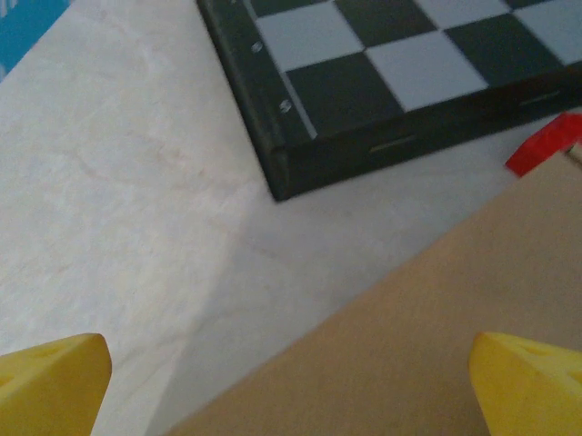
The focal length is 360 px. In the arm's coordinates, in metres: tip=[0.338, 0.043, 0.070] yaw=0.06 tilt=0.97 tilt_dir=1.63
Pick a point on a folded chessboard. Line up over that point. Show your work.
Folded chessboard: at (409, 54)
Where the gripper would land: (288, 360)
Error right in the image ~ 0.056 m
Error up in the image ~ 0.129 m
Image right, in the arm's axes = (cos(yaw), sin(yaw)) = (cos(0.06), sin(0.06)) = (0.998, 0.060)
Image up, in the arm's axes = (-sin(yaw), cos(yaw)) = (-0.060, 0.998)
Move = error right * image right + error up * image up = 0.056 * (0.998, 0.060) + 0.129 * (-0.060, 0.998) = (0.048, 0.132) m
Goal = tip + move = (0.338, 0.043) + (0.048, 0.132) = (0.386, 0.175) m
Length of the move = sqrt(0.048**2 + 0.132**2) = 0.140 m
Already lined up (within 0.02 m)? 0.140 >= 0.02, so no
